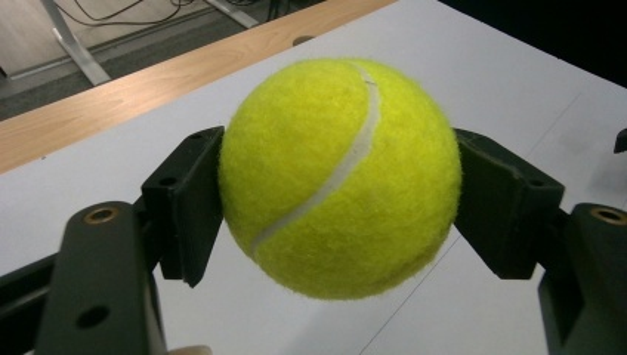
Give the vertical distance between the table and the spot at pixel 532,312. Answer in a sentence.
It's 0 millimetres up.

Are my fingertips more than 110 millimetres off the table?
yep

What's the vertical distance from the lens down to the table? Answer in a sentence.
It's 236 millimetres up.

